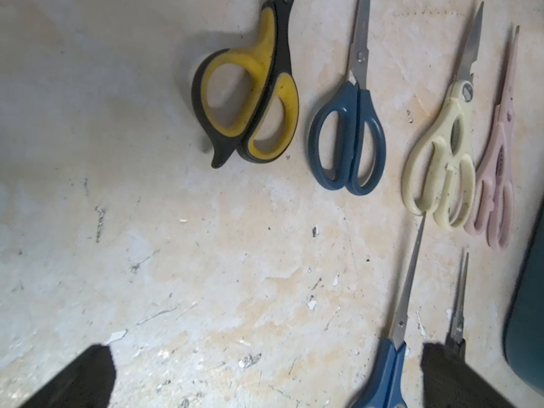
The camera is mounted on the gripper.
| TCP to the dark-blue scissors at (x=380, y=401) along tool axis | 0.08 metres |
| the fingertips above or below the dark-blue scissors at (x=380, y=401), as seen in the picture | above |
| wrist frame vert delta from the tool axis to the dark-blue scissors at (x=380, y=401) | down by 0.16 metres |
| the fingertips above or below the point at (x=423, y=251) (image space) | below |
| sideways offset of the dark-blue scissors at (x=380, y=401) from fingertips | right by 0.08 metres |
